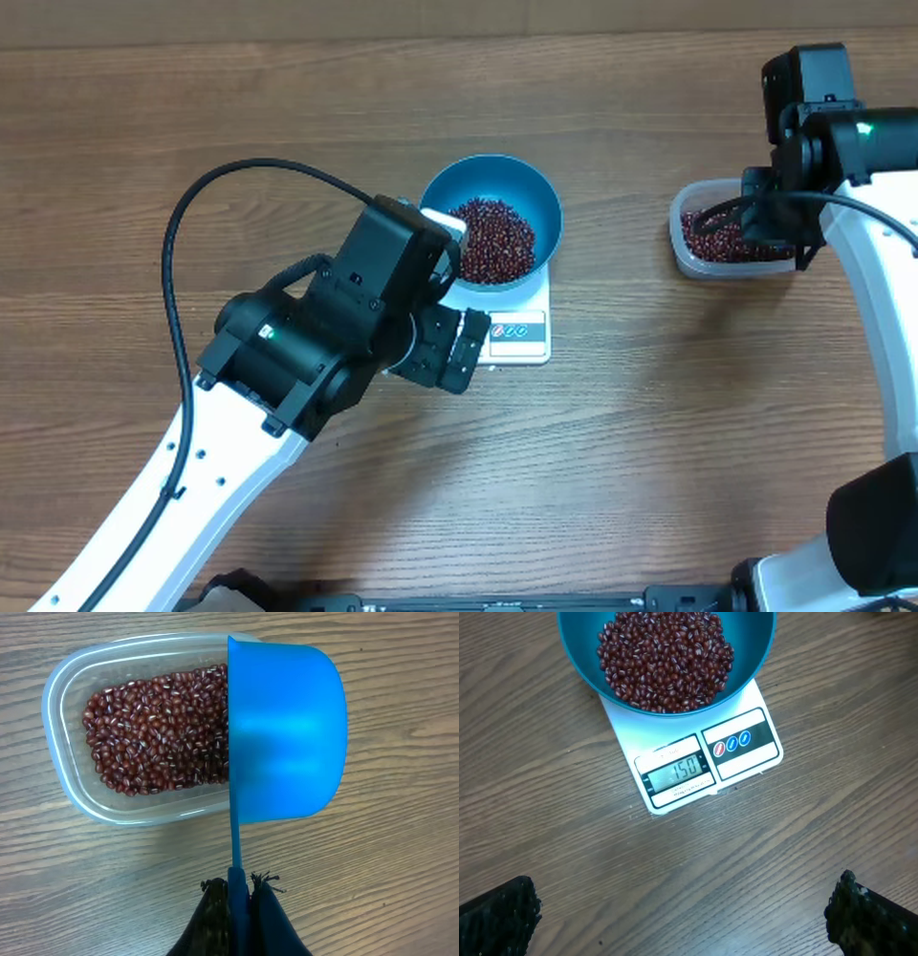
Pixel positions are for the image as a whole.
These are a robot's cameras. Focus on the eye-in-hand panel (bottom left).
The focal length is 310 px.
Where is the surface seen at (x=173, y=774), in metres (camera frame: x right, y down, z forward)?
(-0.044, -0.008, 0.250)

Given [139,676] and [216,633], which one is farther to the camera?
[139,676]

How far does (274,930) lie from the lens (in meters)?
0.062

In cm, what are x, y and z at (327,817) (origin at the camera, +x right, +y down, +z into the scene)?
(10.3, 3.5, 32.0)

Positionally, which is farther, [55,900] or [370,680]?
[370,680]

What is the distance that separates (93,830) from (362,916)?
11.77 inches

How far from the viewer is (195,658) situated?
222mm

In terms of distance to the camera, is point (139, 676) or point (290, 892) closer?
point (139, 676)

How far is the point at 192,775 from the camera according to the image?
0.253 metres

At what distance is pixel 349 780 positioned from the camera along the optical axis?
1.053 ft

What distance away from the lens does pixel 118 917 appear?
0.929 feet

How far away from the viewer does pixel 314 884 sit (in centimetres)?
32.5

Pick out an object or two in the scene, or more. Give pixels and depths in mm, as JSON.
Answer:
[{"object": "scoop", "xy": [286, 736], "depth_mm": 117}]

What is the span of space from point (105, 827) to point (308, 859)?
0.655ft

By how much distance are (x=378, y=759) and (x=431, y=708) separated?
0.294 ft

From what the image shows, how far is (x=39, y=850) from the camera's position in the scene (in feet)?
0.864

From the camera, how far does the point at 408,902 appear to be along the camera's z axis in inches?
14.03

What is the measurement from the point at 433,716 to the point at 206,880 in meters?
0.308
